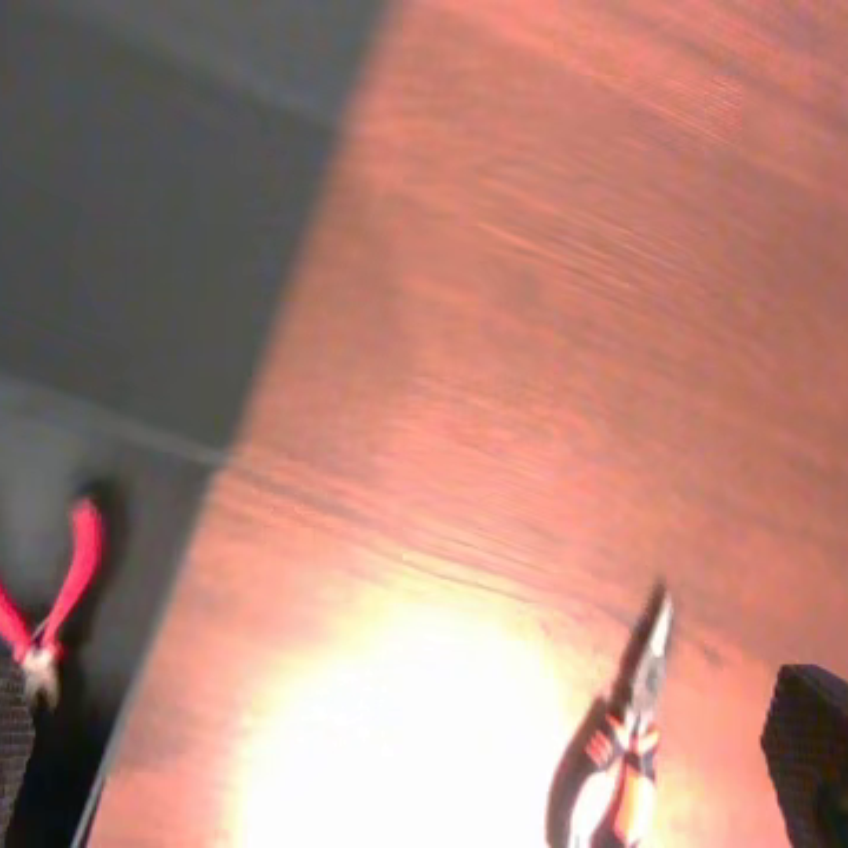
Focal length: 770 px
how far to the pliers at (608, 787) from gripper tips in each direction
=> 12.3 centimeters right, then 30.8 centimeters down, then 24.5 centimeters forward
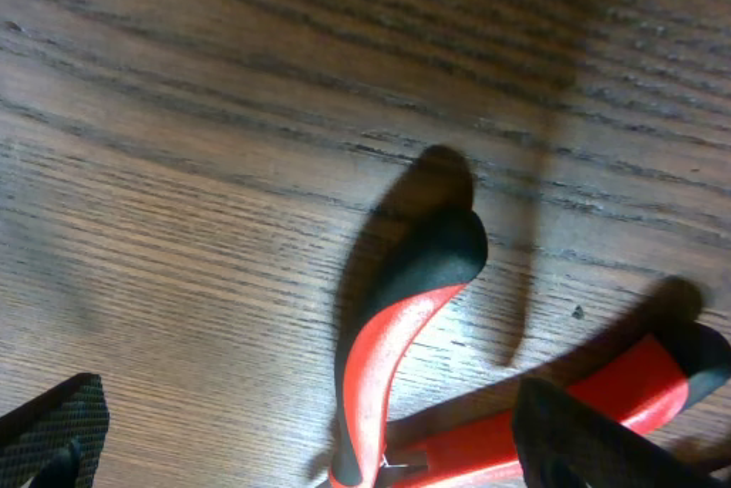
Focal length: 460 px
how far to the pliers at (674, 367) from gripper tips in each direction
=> 6.7 centimeters right, then 1.4 centimeters up, then 0.6 centimeters back
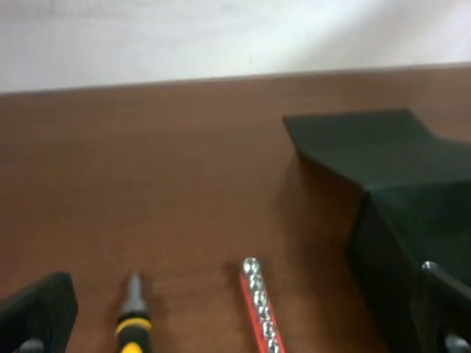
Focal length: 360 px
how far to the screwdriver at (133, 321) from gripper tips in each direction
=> 8.3 centimeters left, then 15.1 centimeters down, then 11.5 centimeters forward
